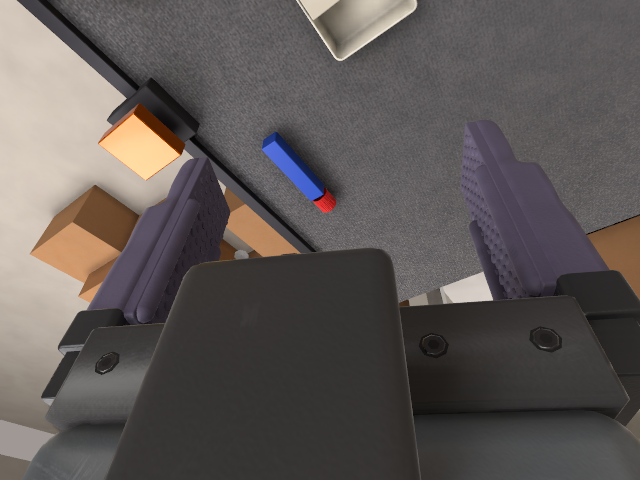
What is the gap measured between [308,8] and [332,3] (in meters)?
0.03

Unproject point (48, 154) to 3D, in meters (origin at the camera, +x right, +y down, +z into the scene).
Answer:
(-1.166, -0.367, 1.709)

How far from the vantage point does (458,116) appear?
652 millimetres

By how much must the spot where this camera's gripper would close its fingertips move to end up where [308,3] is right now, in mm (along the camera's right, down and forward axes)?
(-20, -257, 323)

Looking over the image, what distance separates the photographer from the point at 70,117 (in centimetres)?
158.3

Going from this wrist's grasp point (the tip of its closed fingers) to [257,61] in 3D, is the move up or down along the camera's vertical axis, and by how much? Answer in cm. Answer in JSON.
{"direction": "up", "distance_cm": 23.6}

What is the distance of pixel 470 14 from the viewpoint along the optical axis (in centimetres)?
54.1

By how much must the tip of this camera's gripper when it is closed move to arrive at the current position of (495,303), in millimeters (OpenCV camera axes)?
(25, 38, -84)

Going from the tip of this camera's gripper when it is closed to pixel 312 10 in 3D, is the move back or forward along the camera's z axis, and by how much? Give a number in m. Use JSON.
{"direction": "forward", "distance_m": 0.328}

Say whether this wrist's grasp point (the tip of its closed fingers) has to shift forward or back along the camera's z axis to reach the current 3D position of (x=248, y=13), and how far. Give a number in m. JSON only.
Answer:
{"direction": "forward", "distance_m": 0.383}

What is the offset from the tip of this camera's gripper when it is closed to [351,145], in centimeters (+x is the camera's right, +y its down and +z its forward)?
(4.8, -13.7, 53.5)

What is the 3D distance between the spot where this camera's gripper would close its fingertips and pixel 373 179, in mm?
603

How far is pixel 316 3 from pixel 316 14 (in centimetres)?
1.2

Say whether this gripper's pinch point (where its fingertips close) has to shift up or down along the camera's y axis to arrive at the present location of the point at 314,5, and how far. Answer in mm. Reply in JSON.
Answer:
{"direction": "up", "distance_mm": 256}

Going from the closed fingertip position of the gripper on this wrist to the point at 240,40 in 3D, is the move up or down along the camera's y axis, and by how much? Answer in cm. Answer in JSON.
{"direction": "up", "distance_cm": 25.6}

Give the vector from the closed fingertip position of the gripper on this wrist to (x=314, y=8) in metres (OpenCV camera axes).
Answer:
(-0.013, -0.254, 0.327)

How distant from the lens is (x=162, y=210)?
12.9cm

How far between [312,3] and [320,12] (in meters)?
0.01

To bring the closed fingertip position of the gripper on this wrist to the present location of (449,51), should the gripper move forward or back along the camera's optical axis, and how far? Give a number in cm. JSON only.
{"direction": "forward", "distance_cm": 42.0}

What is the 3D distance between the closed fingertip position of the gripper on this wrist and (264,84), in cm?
51.0
